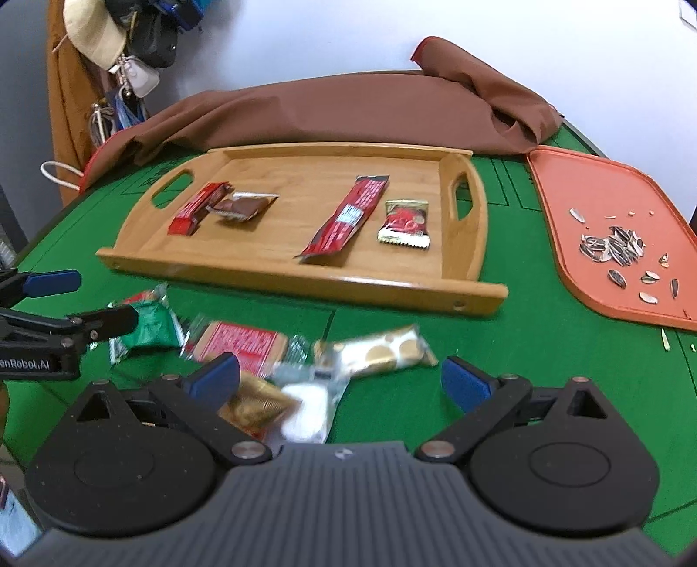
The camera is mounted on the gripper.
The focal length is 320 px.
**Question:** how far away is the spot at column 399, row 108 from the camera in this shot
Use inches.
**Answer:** 17.8

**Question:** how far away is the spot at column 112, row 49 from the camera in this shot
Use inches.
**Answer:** 20.6

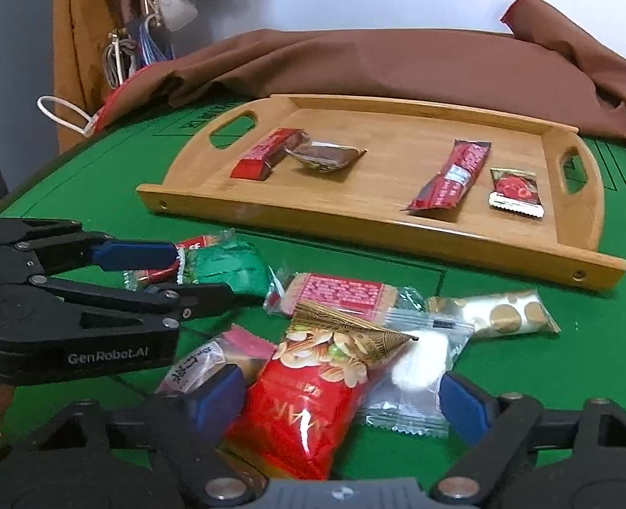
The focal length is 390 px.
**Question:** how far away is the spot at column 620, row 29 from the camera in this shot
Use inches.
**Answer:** 24.6

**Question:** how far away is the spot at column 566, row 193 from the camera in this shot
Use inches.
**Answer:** 10.7

